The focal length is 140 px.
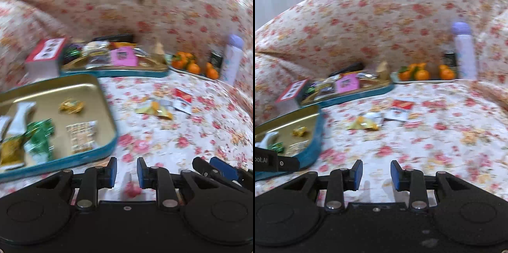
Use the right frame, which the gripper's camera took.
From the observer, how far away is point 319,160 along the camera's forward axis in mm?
247

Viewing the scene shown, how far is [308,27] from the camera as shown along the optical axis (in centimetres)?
37.4

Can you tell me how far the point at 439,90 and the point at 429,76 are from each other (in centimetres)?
8.6

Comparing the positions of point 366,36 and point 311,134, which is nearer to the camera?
point 311,134

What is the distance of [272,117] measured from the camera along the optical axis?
442mm

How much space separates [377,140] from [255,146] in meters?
0.354

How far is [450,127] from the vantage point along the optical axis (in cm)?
24.8

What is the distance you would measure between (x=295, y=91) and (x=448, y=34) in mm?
558

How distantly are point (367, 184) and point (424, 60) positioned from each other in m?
0.467

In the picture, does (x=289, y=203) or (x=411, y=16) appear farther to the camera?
(x=411, y=16)

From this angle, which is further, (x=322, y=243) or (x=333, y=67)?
(x=333, y=67)

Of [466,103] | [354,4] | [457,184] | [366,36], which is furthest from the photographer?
[366,36]

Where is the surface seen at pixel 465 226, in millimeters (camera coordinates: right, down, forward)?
(32, 37, 38)

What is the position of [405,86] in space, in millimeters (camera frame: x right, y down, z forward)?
(67, -111, 391)

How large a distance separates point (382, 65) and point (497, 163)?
15.77 inches

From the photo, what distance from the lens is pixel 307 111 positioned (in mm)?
380

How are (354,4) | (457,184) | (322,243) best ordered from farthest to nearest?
(354,4)
(457,184)
(322,243)

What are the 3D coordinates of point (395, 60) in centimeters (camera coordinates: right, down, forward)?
(5.2, -24.4, 49.6)

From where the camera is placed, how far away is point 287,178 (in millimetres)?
217

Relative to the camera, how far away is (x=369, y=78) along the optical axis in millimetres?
418

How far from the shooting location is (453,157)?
198 millimetres

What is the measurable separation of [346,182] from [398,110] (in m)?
0.240

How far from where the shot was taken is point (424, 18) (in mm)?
352
